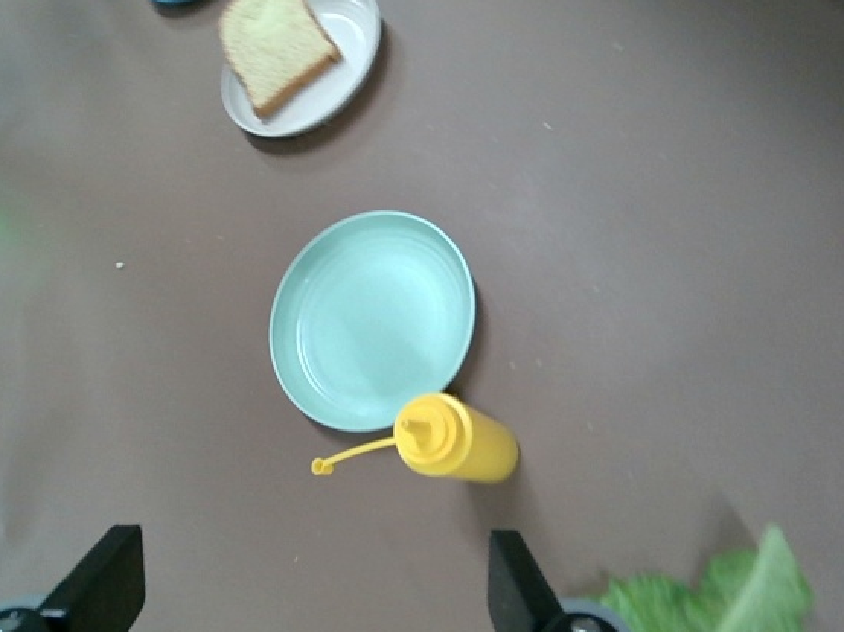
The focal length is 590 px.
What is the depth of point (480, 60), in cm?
56.1
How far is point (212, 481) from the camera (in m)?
0.573
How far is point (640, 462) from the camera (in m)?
0.410
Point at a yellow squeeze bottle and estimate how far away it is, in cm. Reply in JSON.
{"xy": [442, 436], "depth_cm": 32.4}
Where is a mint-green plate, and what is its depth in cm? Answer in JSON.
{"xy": [372, 325], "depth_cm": 53.1}
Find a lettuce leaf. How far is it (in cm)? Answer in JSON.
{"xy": [750, 600], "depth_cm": 33.7}
